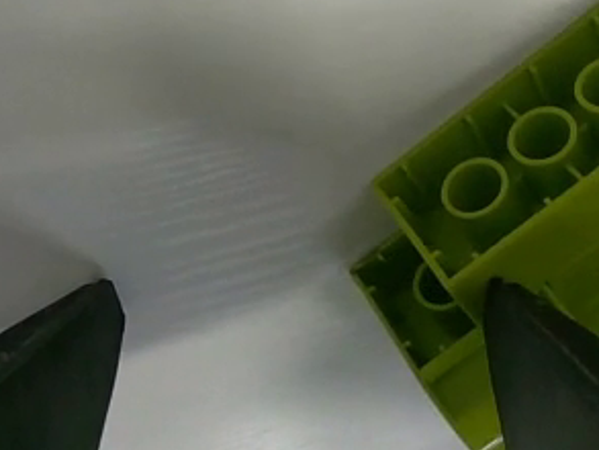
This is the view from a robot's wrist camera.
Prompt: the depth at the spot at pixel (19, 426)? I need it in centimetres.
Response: ~10.6 centimetres

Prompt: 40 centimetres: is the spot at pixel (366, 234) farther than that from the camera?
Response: no

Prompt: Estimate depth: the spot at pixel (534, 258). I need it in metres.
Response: ~0.147 metres

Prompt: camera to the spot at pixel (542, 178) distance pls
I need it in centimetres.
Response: ~14.6 centimetres

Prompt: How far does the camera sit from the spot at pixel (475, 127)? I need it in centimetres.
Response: ~15.5 centimetres

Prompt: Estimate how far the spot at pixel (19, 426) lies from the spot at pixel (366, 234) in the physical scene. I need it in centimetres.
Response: ~8.6 centimetres

